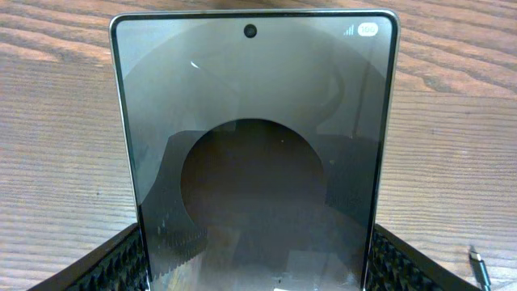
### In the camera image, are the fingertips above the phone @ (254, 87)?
no

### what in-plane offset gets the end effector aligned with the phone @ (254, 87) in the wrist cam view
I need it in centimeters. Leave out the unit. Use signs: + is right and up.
[-0.1, 5.4]

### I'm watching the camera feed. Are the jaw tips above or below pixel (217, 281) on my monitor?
above

